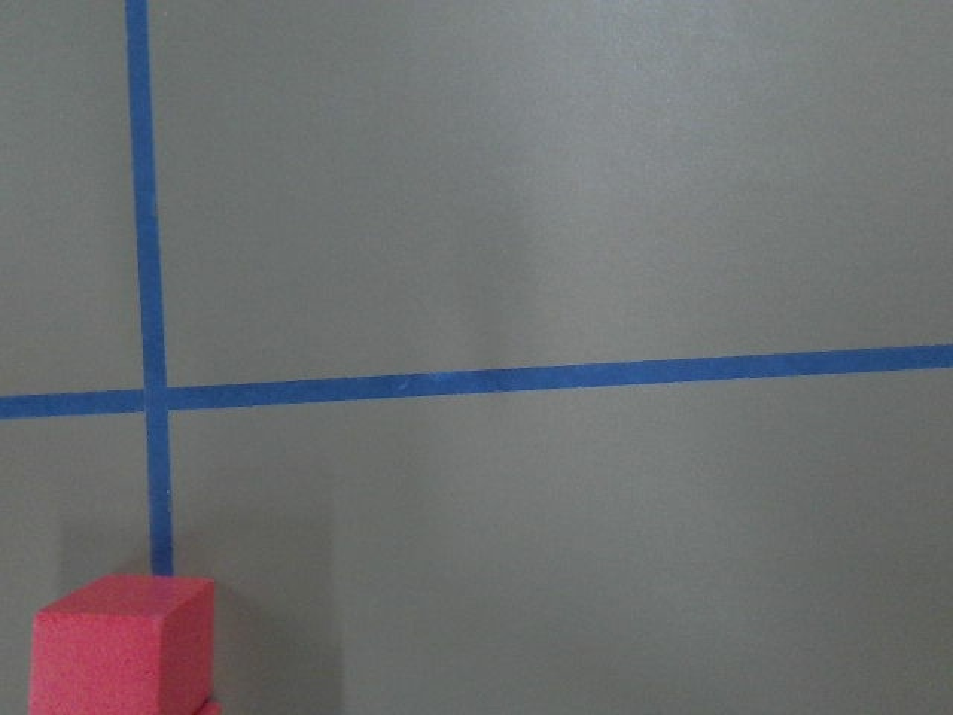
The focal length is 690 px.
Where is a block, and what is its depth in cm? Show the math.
Position in the image: (121, 647)
Opposite edges: (33, 644), (212, 644)
Apparent size = 212 - 33 = 179 px
True size ≈ 6.6 cm
Depth = focal length · true size / apparent size = 690 · 6.6 / 179 = 25.4 cm
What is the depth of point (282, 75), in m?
0.30
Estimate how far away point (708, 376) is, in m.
0.29
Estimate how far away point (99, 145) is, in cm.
30.6
